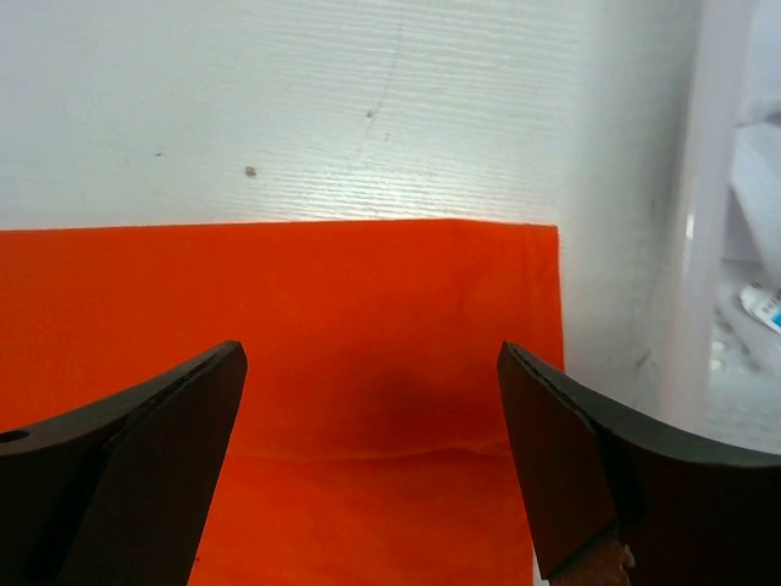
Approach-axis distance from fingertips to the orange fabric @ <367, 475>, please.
Around 1.0 cm forward.
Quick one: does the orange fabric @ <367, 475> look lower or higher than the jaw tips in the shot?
The orange fabric @ <367, 475> is lower in the shot.
